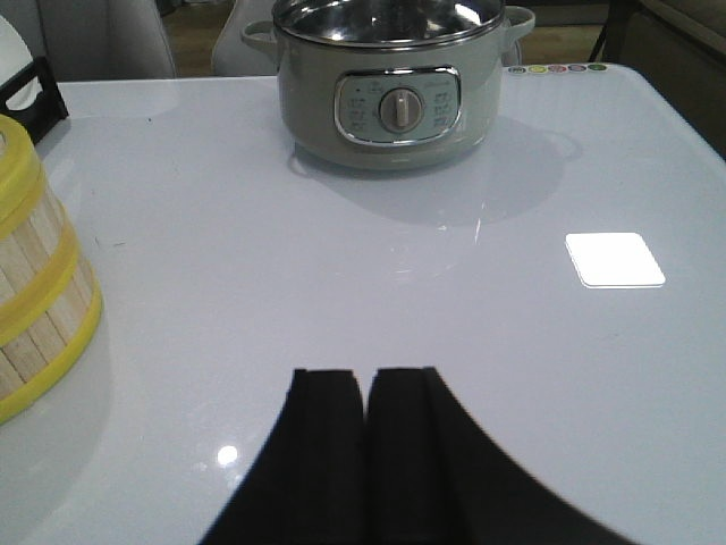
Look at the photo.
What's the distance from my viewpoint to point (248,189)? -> About 58.0 centimeters
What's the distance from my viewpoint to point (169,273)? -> About 48.1 centimeters
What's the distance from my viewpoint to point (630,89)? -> About 73.6 centimeters
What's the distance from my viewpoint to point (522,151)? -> About 62.0 centimeters
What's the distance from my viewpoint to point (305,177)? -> About 59.4 centimeters
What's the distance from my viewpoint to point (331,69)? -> About 51.1 centimeters
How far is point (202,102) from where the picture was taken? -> About 74.3 centimeters
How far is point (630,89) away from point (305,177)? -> About 45.5 centimeters
